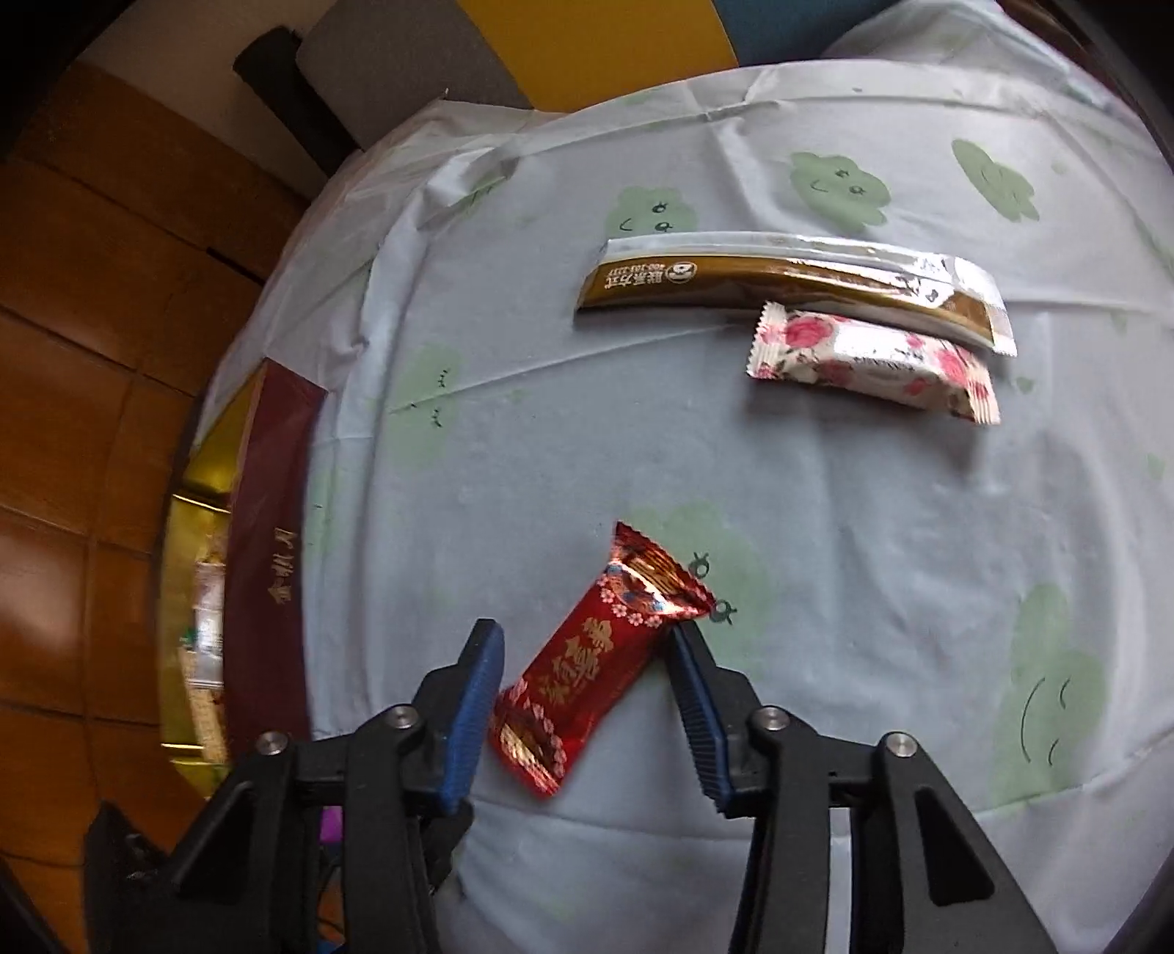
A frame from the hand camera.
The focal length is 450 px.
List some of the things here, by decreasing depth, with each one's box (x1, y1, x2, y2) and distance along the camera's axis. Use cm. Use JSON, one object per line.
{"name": "maroon gold box", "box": [157, 360, 326, 794], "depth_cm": 15.7}
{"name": "red candy wrapper", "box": [489, 522, 715, 796], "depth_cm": 12.2}
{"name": "brown stick packet", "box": [577, 233, 1016, 356], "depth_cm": 10.4}
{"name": "floral candy wrapper", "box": [747, 302, 1000, 425], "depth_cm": 10.3}

